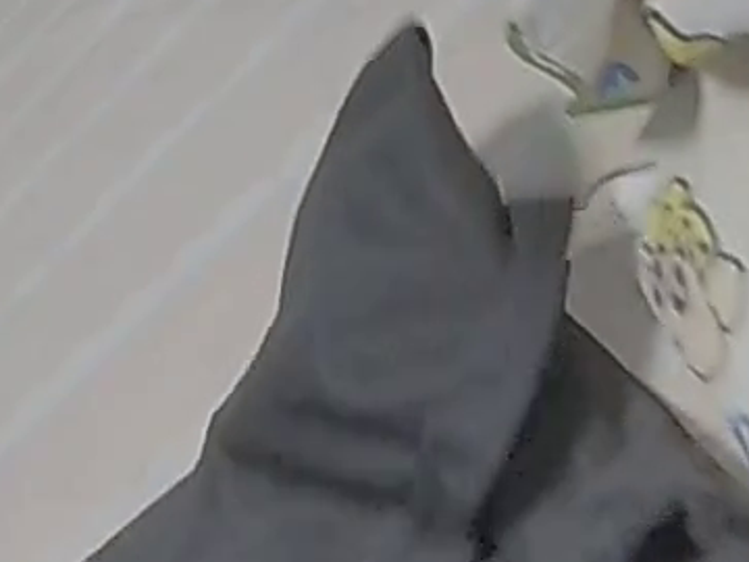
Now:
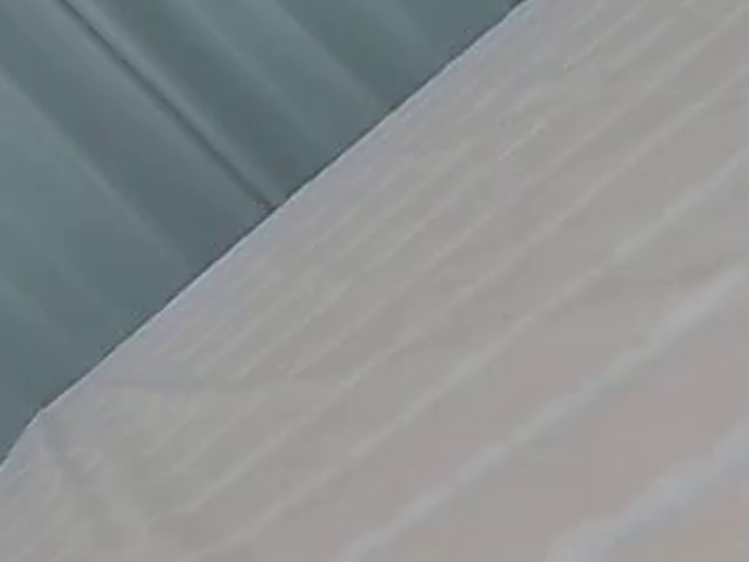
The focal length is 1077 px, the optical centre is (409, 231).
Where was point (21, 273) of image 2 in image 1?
out of view
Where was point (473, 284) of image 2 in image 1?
[14, 9]
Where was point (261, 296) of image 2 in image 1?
out of view
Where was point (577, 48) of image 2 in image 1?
out of view
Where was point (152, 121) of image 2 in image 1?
out of view
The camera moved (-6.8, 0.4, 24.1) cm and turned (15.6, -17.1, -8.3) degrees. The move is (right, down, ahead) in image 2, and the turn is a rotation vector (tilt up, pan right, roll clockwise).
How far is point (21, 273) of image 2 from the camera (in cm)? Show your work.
Same point in image 1: out of view, so can't triangulate
Depth by eye ≈ 151.5 cm
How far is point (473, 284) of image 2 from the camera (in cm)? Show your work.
Same point in image 1: (14, 9)
Lens distortion: too large to triangulate
Depth by eye ≈ 51.7 cm
